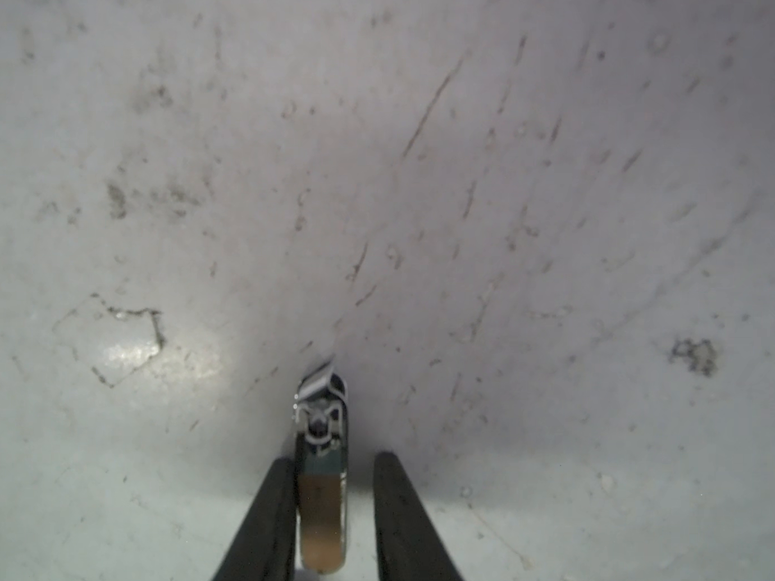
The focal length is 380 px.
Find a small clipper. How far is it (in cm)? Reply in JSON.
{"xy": [320, 493], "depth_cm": 8.9}
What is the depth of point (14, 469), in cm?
9.7
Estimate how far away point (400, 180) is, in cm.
8.0
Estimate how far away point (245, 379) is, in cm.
9.1
